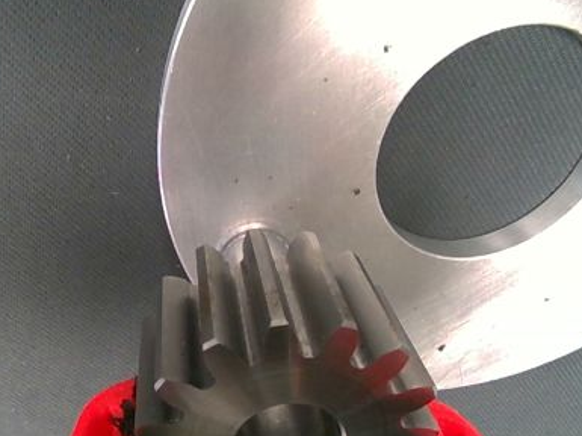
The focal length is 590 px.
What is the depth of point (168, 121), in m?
0.108
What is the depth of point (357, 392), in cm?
7.7
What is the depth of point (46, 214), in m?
0.125
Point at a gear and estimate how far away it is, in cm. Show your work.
Location: (283, 401)
Endpoints: (136, 401), (421, 363)
Size in pixels = sqrt((421 - 136)**2 + (401 - 363)**2) = 288 px
Real size ~ 3.9 cm
Depth = focal length * real size / size in pixels = 590 * 3.9 / 288 = 8.0 cm
